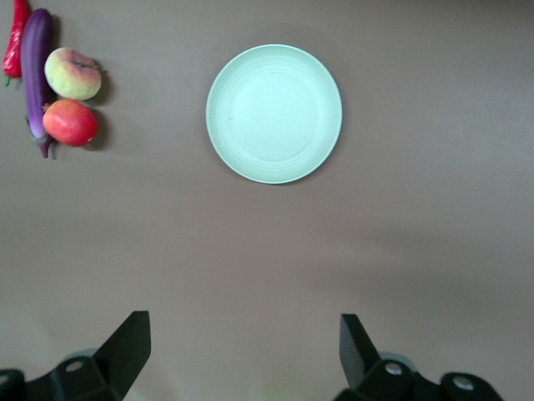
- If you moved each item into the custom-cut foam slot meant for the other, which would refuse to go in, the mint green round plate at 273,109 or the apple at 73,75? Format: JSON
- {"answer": "the mint green round plate"}
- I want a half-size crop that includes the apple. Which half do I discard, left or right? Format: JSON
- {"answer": "right"}
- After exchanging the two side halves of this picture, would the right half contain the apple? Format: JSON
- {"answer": "yes"}
